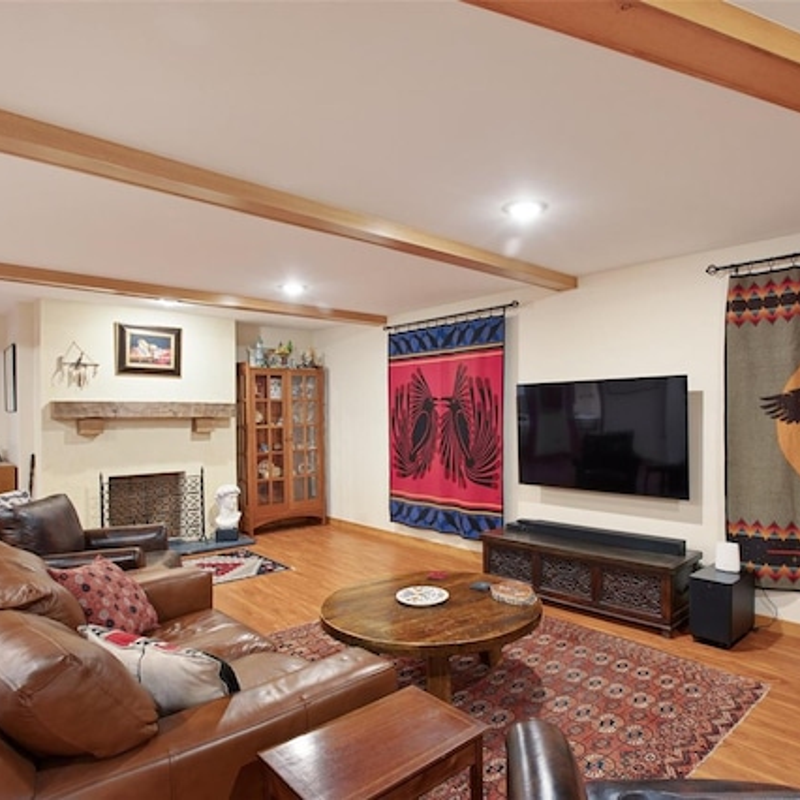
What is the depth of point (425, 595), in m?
2.86
